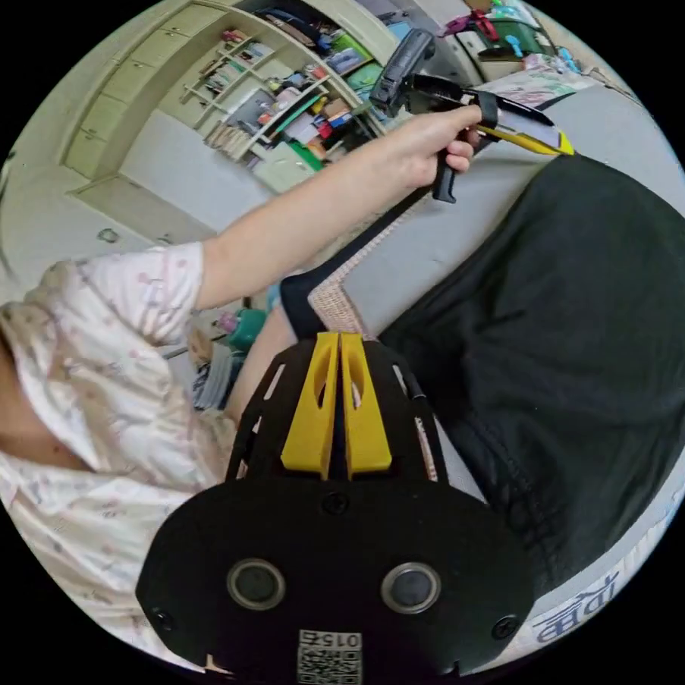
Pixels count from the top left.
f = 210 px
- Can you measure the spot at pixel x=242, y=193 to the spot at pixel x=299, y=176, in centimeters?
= 127.5
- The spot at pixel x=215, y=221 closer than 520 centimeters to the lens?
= yes
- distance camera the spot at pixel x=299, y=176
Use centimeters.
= 255.2
